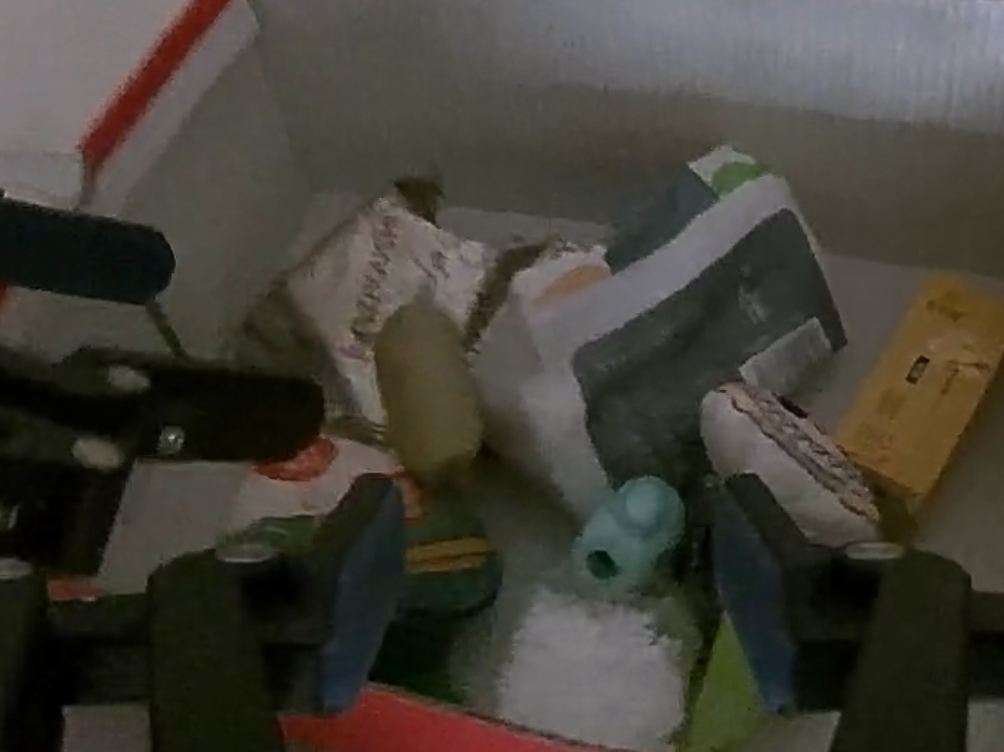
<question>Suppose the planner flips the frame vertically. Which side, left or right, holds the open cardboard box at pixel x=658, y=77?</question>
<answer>Right</answer>
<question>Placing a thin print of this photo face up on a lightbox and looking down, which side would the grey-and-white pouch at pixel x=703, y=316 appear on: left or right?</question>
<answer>Right</answer>
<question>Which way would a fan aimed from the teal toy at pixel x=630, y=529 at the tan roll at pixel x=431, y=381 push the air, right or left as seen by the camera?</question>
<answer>Left</answer>
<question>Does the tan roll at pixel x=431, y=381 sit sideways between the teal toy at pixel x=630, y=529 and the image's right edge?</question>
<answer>No</answer>
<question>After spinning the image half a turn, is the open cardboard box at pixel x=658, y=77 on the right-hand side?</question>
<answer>No</answer>
